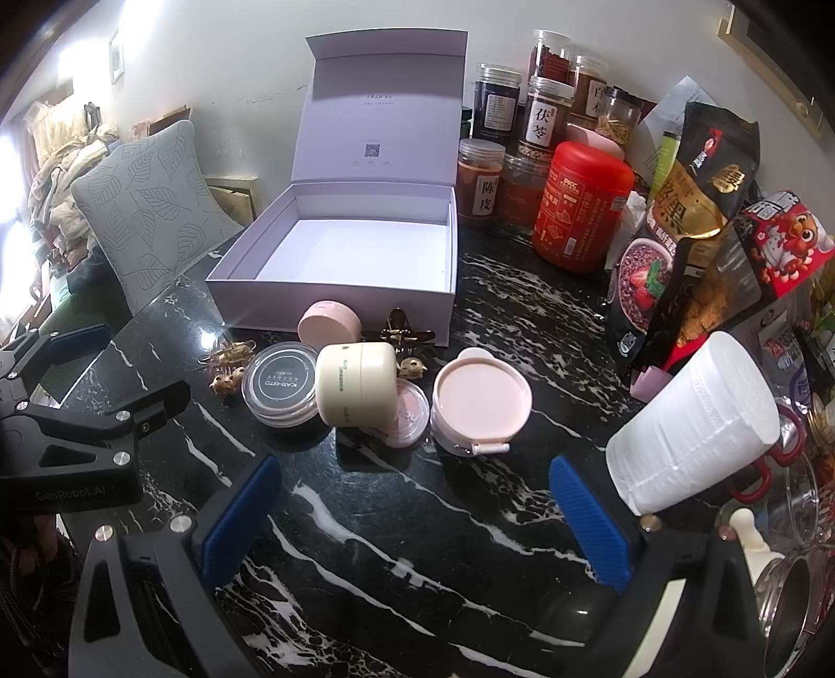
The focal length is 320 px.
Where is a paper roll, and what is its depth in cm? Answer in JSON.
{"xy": [656, 452], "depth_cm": 16.0}
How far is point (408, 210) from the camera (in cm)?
39.6
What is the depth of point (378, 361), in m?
0.184
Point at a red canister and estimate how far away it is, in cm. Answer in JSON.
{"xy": [587, 186], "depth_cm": 27.0}
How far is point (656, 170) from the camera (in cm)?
28.6
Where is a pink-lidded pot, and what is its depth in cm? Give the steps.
Pixel: (479, 396)
Edge pixels: (434, 382), (517, 431)
Size in pixels = sqrt((517 - 434)^2 + (431 - 382)^2) = 96 px
True size ≈ 5.6 cm
Depth = focal length * true size / size in pixels = 320 * 5.6 / 96 = 18.7 cm
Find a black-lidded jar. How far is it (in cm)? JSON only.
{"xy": [500, 99], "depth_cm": 30.5}
